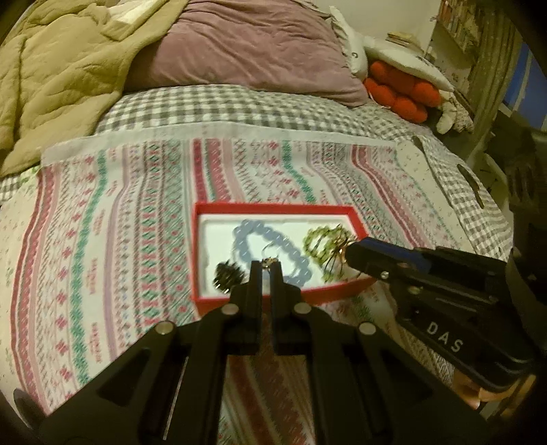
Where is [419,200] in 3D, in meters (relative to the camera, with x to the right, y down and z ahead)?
(0.337, -0.034, 0.368)

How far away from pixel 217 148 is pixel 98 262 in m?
0.238

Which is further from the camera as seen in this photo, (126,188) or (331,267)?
(126,188)

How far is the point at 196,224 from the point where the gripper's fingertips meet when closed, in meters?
0.082

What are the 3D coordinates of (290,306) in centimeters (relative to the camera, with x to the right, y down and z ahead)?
(1.1, 3.9, 8.4)

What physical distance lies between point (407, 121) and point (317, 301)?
93.4 cm

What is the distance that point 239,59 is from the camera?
0.459 meters

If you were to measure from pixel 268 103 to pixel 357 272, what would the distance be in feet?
1.252

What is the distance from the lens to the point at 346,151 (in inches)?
15.59

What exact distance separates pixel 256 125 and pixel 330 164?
0.159 m

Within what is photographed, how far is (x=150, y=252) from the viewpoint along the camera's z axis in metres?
0.199

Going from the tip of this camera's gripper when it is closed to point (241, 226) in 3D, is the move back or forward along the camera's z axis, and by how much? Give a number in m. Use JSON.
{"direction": "forward", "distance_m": 0.066}

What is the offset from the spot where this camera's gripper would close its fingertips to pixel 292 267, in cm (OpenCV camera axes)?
(2.6, 1.3, 5.8)

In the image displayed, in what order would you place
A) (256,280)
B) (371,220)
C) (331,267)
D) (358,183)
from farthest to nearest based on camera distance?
(358,183) → (371,220) → (331,267) → (256,280)

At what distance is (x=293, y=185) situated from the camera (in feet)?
1.010

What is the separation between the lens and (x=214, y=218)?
0.199 meters

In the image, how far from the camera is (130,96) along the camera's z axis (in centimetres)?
36.3

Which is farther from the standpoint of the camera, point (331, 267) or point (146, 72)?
point (146, 72)

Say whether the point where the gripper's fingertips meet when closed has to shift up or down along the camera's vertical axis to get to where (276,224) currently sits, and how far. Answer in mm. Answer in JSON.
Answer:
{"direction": "up", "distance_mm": 26}

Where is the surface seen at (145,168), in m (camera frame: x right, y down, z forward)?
(-0.181, -0.072, 0.277)

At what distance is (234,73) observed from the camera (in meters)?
0.468

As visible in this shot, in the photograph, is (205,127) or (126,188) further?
(205,127)

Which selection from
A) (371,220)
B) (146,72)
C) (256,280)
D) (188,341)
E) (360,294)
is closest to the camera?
(188,341)

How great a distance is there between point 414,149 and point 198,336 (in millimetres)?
662

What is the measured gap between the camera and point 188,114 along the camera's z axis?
32.4cm

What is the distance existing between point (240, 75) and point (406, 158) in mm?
505

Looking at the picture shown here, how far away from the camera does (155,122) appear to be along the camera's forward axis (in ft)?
0.978
